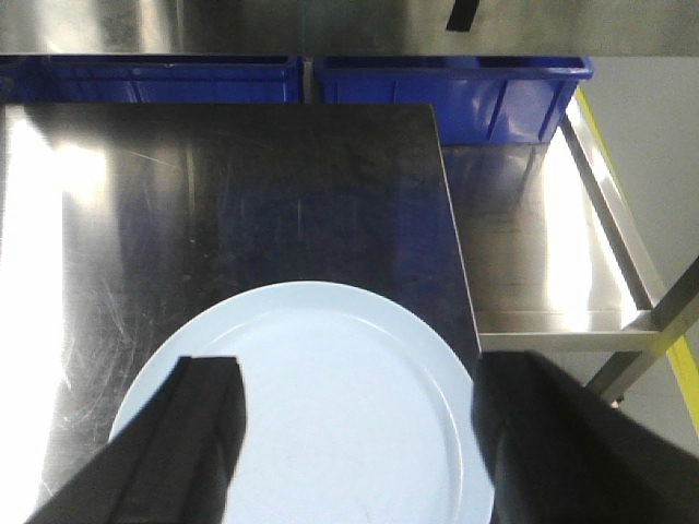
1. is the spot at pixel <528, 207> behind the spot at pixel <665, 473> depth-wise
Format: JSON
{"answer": true}
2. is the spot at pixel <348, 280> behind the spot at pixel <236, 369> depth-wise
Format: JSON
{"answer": true}
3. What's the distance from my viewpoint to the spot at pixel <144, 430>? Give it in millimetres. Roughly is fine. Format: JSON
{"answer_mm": 89}
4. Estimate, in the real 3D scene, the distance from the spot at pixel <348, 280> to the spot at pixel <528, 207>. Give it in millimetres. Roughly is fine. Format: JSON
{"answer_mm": 710}
